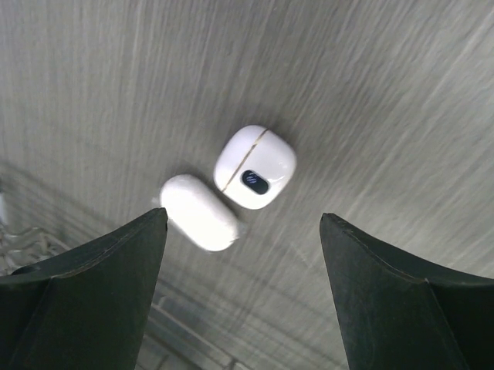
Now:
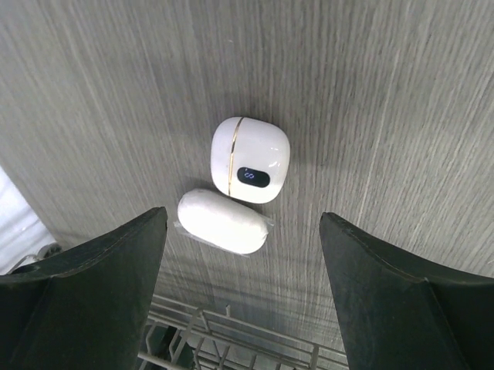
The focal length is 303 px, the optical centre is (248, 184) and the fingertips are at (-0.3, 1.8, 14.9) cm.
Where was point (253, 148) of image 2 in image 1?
[266, 158]
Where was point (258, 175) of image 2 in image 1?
[260, 182]
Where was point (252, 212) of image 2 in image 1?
[231, 214]
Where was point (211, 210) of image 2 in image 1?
[199, 198]
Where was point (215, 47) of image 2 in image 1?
[271, 64]
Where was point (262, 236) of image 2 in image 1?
[230, 239]
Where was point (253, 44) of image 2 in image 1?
[303, 75]
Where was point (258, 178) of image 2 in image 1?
[257, 185]
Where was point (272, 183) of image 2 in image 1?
[268, 193]
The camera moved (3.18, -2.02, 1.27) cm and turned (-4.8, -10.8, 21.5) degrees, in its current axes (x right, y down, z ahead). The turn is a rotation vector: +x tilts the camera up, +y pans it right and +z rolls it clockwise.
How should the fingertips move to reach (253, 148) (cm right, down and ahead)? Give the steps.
Match in image 1: (266, 158)
Lens distortion: small
Without the rotation = (266, 158) rotated by (4.8, 10.8, -21.5) degrees = (308, 116)
Disparity in x = 308 − 253 = 55 px
Pixels from centre = 308 − 248 = 60 px
Depth = (focal length × move right − pixels from centre × move ahead) ÷ disparity = (303 × 3.18 − 60 × 1.27) ÷ 55 = (963.54 − 76.2) ÷ 55 = 887.34 ÷ 55 = 16.1 cm
Right of the camera = (x − centre x) × depth ÷ focal length = (253 − 248) × 16.1 ÷ 303 = 0.3 cm
Down from the camera = (y − centre y) × depth ÷ focal length = (148 − 184) × 16.1 ÷ 303 = -1.9 cm
Offset = (right, down, depth) − fingertips = (0.3, -1.9, 16.1) − (-0.3, 1.8, 14.9) = (0.6, -3.7, 1.2) cm
Would closing now pinch that exact spot? no
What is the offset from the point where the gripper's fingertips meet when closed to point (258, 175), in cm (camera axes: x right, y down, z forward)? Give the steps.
Match in image 1: (260, 182)
Lens distortion: small
Without the rotation = (260, 182) rotated by (4.8, 10.8, -21.5) degrees = (311, 141)
Disparity in x = 311 − 258 = 53 px
Pixels from centre = 311 − 248 = 63 px
Depth = (focal length × move right − pixels from centre × move ahead) ÷ disparity = (303 × 3.18 − 63 × 1.27) ÷ 53 = (963.54 − 80.01) ÷ 53 = 883.53 ÷ 53 = 16.7 cm
Right of the camera = (x − centre x) × depth ÷ focal length = (258 − 248) × 16.7 ÷ 303 = 0.6 cm
Down from the camera = (y − centre y) × depth ÷ focal length = (175 − 184) × 16.7 ÷ 303 = -0.5 cm
Offset = (right, down, depth) − fingertips = (0.6, -0.5, 16.7) − (-0.3, 1.8, 14.9) = (0.9, -2.3, 1.8) cm
Would closing now pinch that exact spot? no
